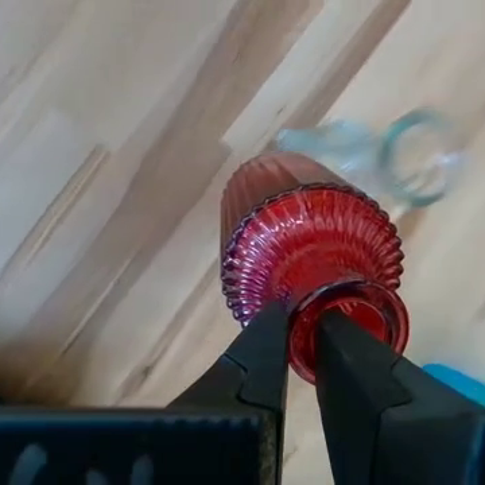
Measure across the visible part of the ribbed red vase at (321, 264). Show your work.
True size ≈ 5.3 cm
Edge pixels: (221, 273), (402, 258)
Size in pixels = √((402 − 221)² + (273 − 258)²) = 182 px
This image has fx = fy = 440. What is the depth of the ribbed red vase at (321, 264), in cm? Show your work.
Depth = focal length × true size ÷ size in pixels = 440 × 5.3 ÷ 182 = 12.8 cm
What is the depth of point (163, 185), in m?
0.271
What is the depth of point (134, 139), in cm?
26.3
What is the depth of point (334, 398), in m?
0.079
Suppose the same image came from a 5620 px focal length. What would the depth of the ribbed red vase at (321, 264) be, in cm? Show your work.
Depth = focal length × true size ÷ size in pixels = 5620 × 5.3 ÷ 182 = 163.7 cm
